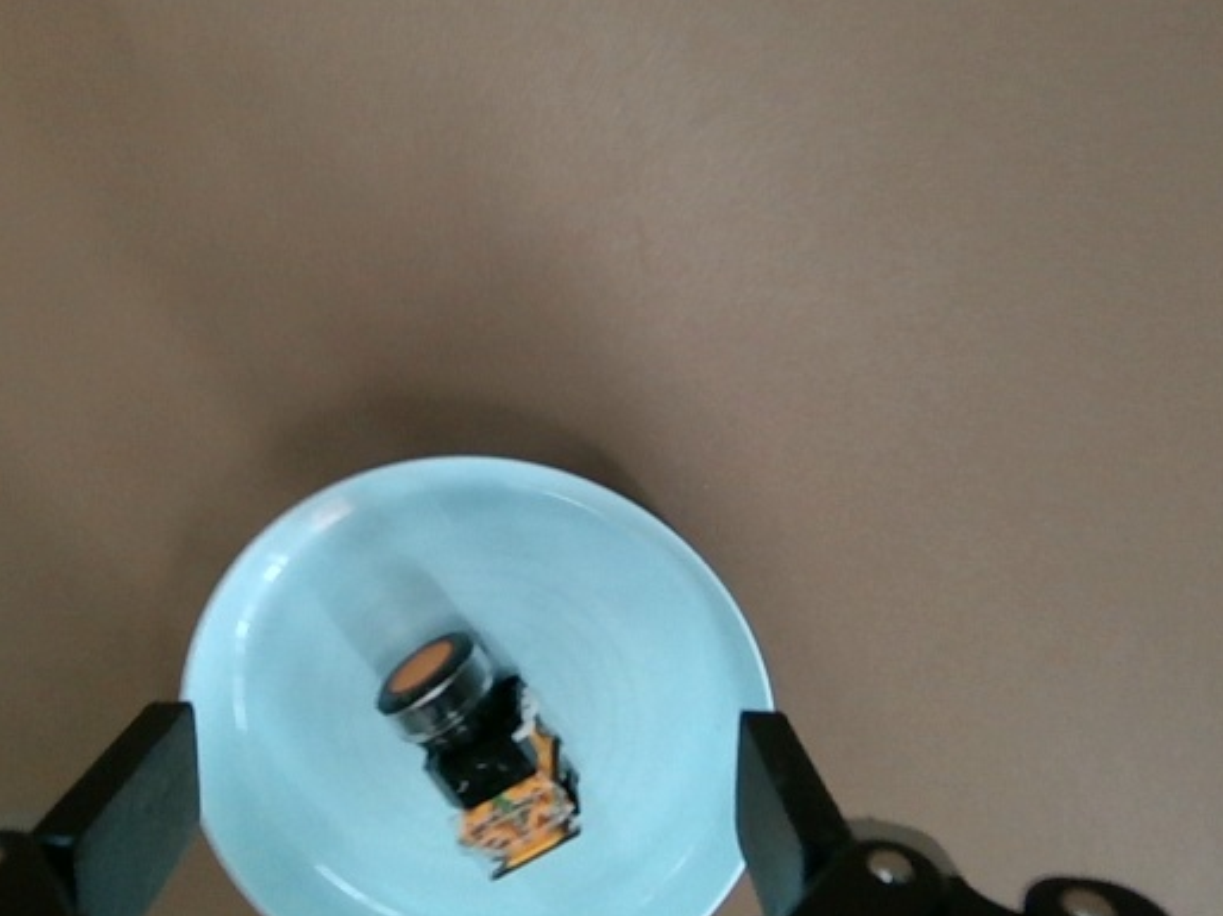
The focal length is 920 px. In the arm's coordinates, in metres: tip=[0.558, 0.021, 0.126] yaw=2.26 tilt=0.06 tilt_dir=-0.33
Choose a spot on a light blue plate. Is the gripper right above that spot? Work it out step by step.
Light blue plate: pixel (331, 831)
Going straight down, the gripper lands at: (518, 533)
Gap right in the picture ≈ -0.064 m
Gap up in the picture ≈ -0.104 m
Picture right, in the arm's axes = (cos(yaw), sin(yaw)) = (cos(2.26), sin(2.26)) = (-0.636, 0.772)
Picture up, in the arm's axes = (-sin(yaw), cos(yaw)) = (-0.772, -0.636)
Move = gap right * picture right + gap up * picture up = -0.064 * (-0.636, 0.772) + (-0.104) * (-0.772, -0.636) = (0.121, 0.017) m
Goal = tip + move = (0.558, 0.021) + (0.121, 0.017) = (0.679, 0.038) m
Distance to move = sqrt(0.121^2 + 0.017^2) = 0.122 m
Lined up (within 0.02 m)? 0.122 >= 0.02, so no
